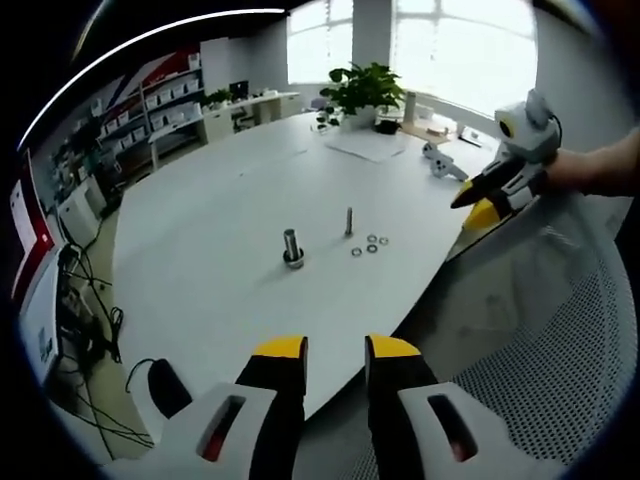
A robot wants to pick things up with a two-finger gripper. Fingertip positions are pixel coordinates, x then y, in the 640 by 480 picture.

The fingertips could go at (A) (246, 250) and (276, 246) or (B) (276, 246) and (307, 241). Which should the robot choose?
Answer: B

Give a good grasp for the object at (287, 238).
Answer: [[280, 248], [303, 245]]

